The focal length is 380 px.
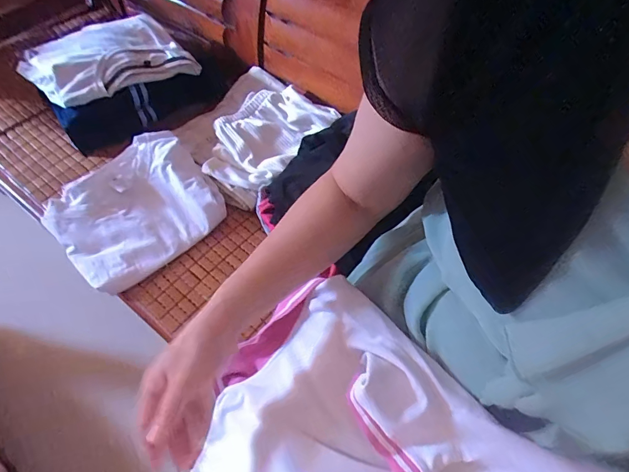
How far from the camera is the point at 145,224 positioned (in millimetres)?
589

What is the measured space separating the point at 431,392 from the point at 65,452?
69.2 centimetres

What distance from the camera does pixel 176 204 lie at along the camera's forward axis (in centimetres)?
61.8

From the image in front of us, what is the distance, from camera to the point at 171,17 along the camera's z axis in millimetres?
1051

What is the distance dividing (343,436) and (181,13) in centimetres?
106.0

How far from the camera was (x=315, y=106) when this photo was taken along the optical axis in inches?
28.12

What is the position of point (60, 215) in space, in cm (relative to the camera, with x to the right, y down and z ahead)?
(-40.5, -3.3, 59.5)

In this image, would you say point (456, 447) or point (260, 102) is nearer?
point (456, 447)

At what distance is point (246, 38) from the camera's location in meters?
0.775

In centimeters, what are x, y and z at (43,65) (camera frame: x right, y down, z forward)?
(-50.7, -31.8, 69.4)

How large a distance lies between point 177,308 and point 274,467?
27.8cm

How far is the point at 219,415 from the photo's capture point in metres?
0.459

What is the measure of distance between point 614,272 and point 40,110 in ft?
3.137

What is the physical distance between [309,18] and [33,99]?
58.9 centimetres

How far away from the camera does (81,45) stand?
27.86 inches

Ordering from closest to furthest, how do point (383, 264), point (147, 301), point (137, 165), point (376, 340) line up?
point (376, 340)
point (383, 264)
point (147, 301)
point (137, 165)

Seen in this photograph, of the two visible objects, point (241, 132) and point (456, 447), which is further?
point (241, 132)

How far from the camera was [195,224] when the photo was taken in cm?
60.9

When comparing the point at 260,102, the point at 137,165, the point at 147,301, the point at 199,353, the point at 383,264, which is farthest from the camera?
the point at 260,102

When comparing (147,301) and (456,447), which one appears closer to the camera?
(456,447)

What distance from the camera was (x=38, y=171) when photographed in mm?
685

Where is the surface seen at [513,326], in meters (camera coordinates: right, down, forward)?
(0.118, 0.053, 0.226)

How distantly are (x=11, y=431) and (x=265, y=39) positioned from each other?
0.835 m
